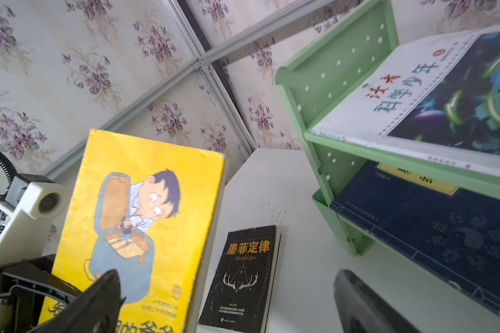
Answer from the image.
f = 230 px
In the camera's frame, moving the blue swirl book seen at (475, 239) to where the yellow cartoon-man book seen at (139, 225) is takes 32.3 centimeters to the left, 1.9 centimeters up and 2.1 centimeters back.
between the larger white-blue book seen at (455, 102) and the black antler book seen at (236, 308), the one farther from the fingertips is the black antler book.
